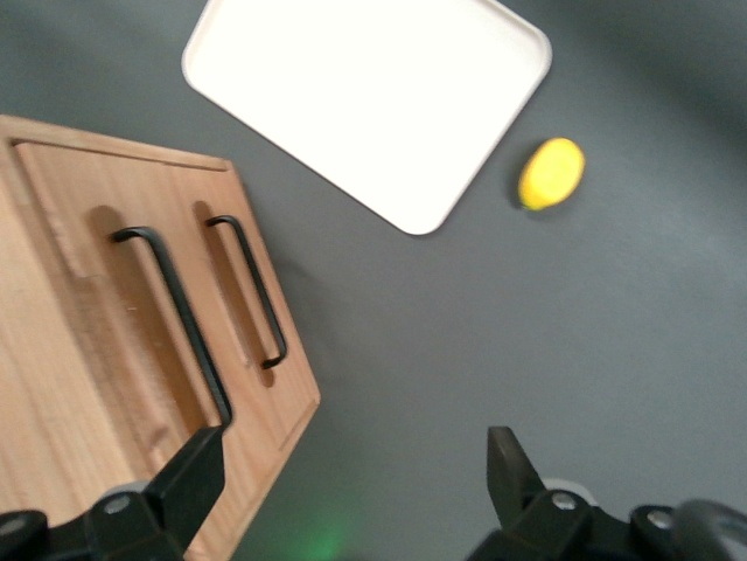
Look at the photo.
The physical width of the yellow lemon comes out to 59 mm.
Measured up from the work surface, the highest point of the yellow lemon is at 38 mm.
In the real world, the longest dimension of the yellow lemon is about 86 mm.
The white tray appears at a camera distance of 534 mm.
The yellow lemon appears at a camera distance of 492 mm.
